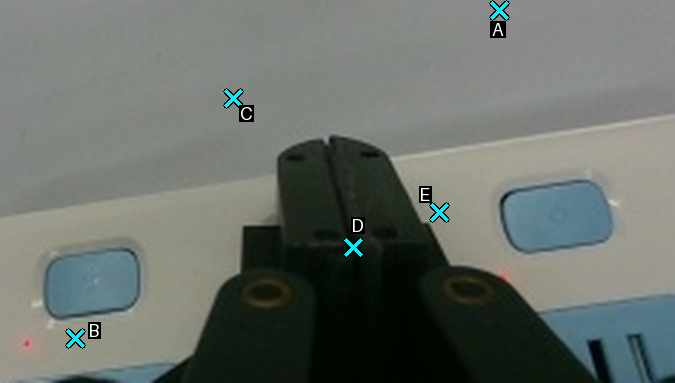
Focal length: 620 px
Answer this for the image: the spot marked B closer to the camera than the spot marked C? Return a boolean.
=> True
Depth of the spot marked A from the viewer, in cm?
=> ~16.1 centimetres
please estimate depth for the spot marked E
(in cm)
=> ~11.4 centimetres
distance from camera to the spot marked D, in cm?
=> ~7.9 centimetres
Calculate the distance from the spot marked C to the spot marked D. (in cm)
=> ~8.7 centimetres
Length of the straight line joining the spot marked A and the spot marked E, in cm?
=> ~7.3 centimetres
